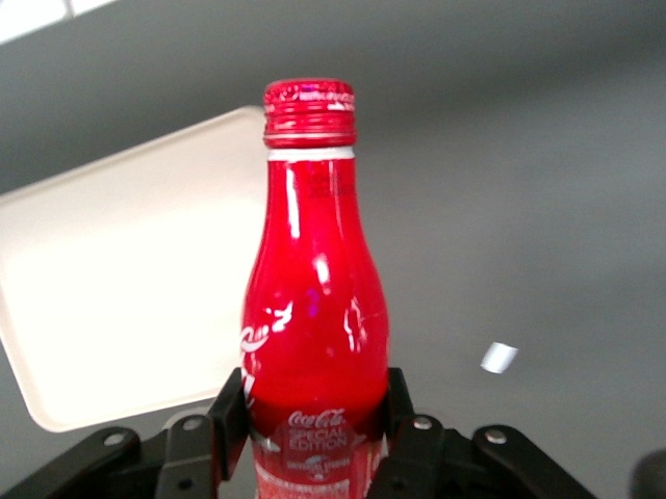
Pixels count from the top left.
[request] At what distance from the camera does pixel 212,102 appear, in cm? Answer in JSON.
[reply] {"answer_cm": 37.4}
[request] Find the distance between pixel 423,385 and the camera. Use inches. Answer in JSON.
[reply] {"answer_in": 14.7}
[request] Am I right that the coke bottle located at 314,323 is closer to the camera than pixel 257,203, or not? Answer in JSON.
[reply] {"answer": true}
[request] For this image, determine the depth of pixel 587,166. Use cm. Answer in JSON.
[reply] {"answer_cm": 33.6}
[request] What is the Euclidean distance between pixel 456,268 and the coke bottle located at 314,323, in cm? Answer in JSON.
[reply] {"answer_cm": 26.5}
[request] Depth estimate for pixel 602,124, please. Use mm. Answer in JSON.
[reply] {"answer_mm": 332}
